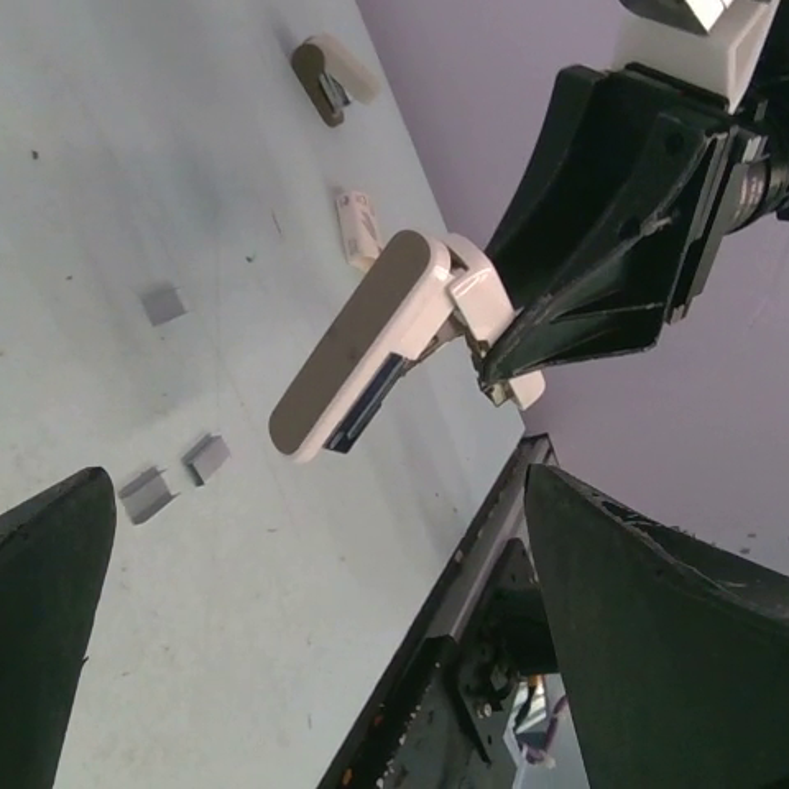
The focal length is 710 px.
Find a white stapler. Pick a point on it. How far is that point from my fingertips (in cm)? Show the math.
Where the fingertips would meet: pixel (318, 481), depth ≈ 14.9 cm
White stapler: pixel (431, 299), depth ≈ 26.3 cm
Forward = object depth - fingertip depth = 26.3 - 14.9 = 11.4 cm
Right of the fingertips ≈ 4.1 cm
Down from the fingertips ≈ -5.4 cm
Total distance = sqrt(forward^2 + right^2 + down^2) = sqrt(11.4^2 + 4.1^2 + (-5.4)^2) = 13.3 cm
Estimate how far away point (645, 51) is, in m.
0.272
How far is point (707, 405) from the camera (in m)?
0.722
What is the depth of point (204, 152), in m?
0.408
